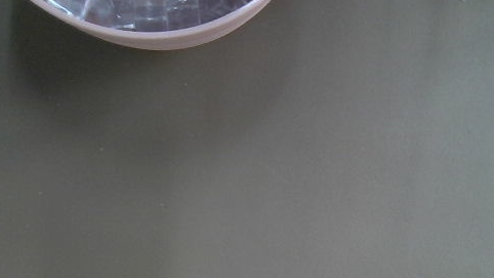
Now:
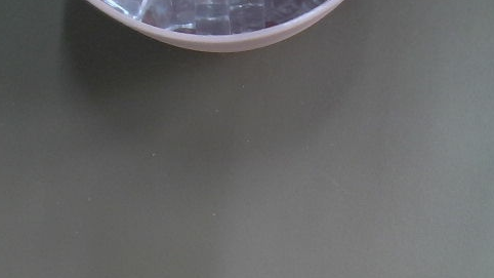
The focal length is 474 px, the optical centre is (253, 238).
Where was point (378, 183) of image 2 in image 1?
[314, 171]
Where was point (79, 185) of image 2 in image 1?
[29, 179]
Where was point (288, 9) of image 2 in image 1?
[221, 11]
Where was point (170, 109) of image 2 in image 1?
[117, 105]
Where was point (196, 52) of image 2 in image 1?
[140, 52]
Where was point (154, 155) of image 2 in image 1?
[102, 149]
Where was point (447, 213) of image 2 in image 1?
[377, 198]
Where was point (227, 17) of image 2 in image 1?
[164, 18]
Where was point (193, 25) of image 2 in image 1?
[133, 25]
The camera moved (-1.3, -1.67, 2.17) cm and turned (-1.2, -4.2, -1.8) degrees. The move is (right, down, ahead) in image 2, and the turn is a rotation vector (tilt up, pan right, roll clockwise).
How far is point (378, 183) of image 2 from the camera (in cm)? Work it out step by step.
Match in image 1: (314, 171)
Lens distortion: small
Without the rotation = (314, 171) rotated by (1.2, 4.2, 1.8) degrees = (352, 162)
Parallax in x = 352 − 378 = -26 px
Pixels from centre = 352 − 253 = 99 px
Depth = (focal length × move right − pixels from centre × move ahead) / parallax = (474 × (-1.3) − 99 × 2.17) / (-26) = (-616.2 − 214.83) / (-26) = -831.03 / (-26) = 32.0 cm
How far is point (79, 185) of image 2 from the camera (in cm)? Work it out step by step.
Match in image 1: (29, 179)
Lens distortion: small
Without the rotation = (29, 179) rotated by (1.2, 4.2, 1.8) degrees = (72, 165)
Parallax in y = 165 − 185 = -20 px
Pixels from centre = 165 − 238 = -73 px
Depth = (focal length × move down − pixels from centre × move ahead) / parallax = (474 × (-1.67) − (-73) × 2.17) / (-20) = (-791.58 − (-158.41)) / (-20) = -633.17 / (-20) = 31.7 cm
